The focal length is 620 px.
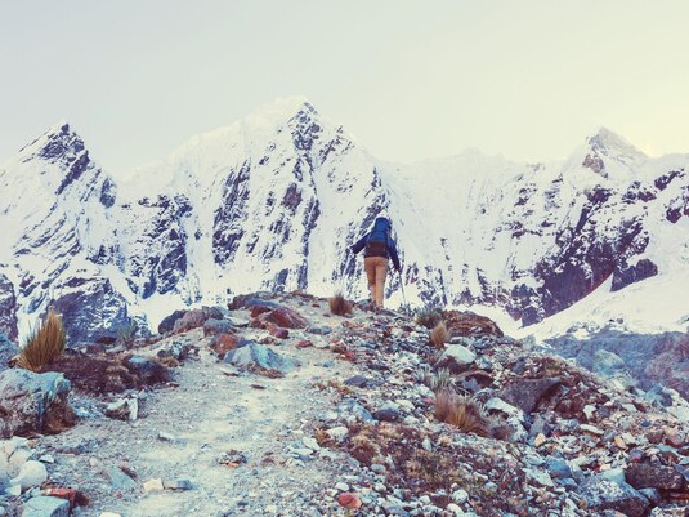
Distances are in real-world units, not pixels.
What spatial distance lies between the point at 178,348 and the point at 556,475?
7.37 metres

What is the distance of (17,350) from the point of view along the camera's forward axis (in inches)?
520

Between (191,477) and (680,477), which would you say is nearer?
(191,477)

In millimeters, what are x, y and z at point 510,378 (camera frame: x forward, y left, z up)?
(12653, -3408, -2462)

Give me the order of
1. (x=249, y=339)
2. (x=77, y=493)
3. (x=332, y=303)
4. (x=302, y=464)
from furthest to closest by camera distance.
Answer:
(x=332, y=303) > (x=249, y=339) > (x=302, y=464) > (x=77, y=493)

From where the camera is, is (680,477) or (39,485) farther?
(680,477)

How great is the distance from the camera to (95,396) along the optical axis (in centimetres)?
914

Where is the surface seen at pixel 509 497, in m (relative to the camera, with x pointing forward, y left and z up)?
(7.45, -1.99, -2.88)

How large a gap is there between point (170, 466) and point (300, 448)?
156 centimetres

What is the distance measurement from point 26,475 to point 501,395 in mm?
8530

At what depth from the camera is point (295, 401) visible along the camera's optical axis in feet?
32.5

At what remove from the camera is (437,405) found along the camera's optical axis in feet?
33.2

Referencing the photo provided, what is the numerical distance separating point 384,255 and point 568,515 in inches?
473

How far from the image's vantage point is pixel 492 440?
9.34 meters

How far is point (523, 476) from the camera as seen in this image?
807 centimetres

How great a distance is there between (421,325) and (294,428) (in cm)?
892

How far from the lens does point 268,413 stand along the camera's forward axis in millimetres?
9329

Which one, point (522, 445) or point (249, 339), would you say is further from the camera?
point (249, 339)

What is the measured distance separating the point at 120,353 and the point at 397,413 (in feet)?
18.7

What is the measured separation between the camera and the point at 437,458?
786cm

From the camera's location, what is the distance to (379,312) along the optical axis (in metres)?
18.5

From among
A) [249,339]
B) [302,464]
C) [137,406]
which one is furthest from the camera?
[249,339]

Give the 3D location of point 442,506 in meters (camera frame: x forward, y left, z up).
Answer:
(6.79, -1.07, -2.72)
